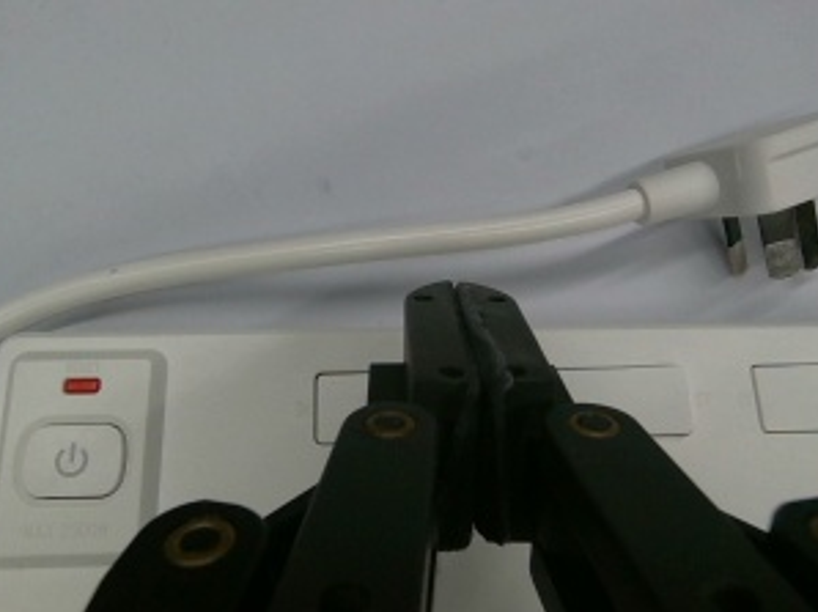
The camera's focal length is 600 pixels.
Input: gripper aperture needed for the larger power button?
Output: Roughly 1.8 centimeters
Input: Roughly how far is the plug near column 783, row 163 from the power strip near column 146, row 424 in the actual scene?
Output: Roughly 13.7 centimeters
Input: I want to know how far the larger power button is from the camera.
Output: Roughly 10.8 centimeters
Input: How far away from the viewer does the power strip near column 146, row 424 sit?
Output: Roughly 11.1 centimeters
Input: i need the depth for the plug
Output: Roughly 12.3 centimeters
